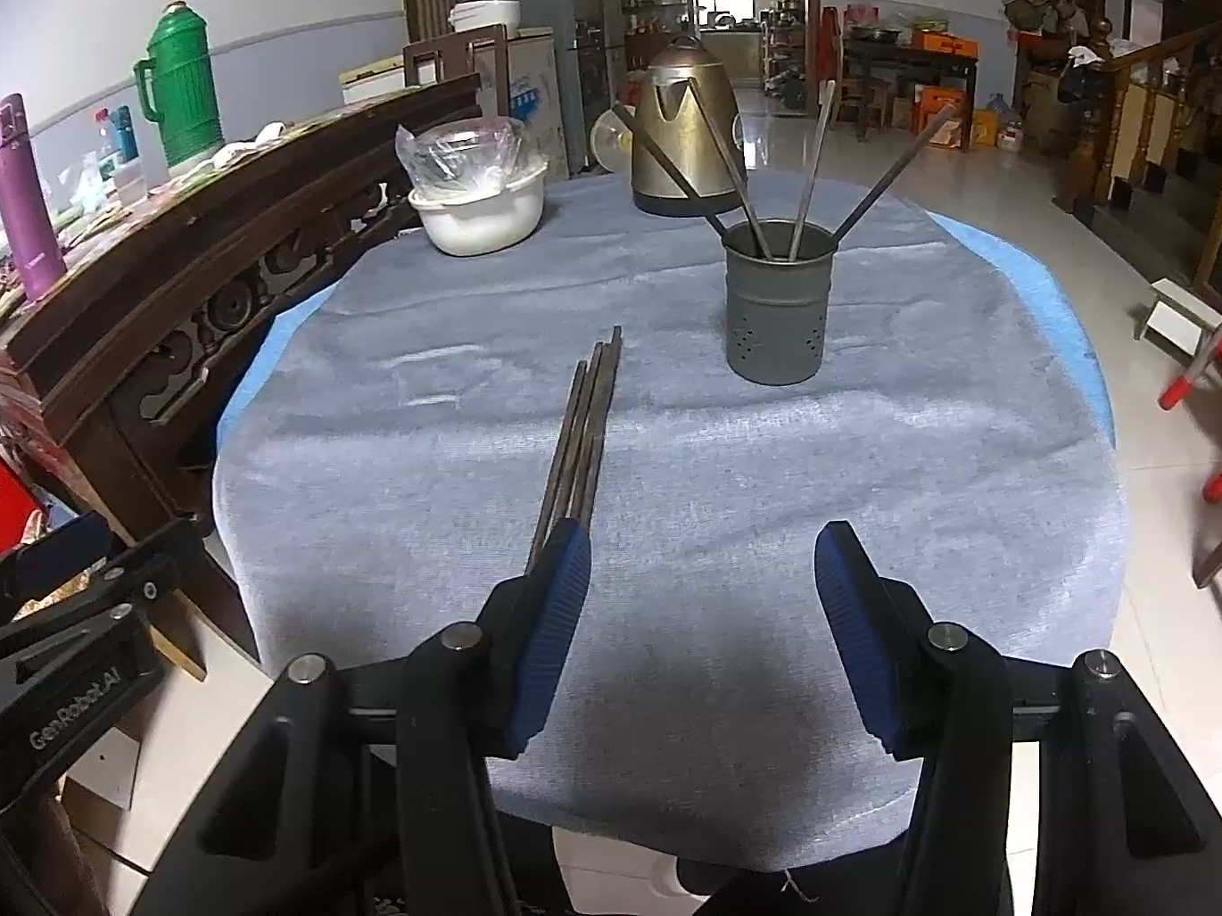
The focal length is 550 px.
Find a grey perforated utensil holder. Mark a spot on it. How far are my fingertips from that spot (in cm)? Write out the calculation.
Where the fingertips would meet: pixel (698, 536), depth ≈ 12.9 cm
Grey perforated utensil holder: pixel (773, 298), depth ≈ 35.1 cm
Ahead = object depth - fingertip depth = 35.1 - 12.9 = 22.2 cm
Right of the fingertips ≈ 5.0 cm
Down from the fingertips ≈ -9.3 cm
Total distance = √(ahead² + right² + down²) = √(22.2² + 5.0² + (-9.3)²) = 24.6 cm
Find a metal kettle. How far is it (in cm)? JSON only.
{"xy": [669, 108], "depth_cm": 59.3}
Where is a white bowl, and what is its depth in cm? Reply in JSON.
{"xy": [481, 225], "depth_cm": 58.3}
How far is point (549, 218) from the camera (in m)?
0.696
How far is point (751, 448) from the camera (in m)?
0.346
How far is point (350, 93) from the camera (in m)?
1.468
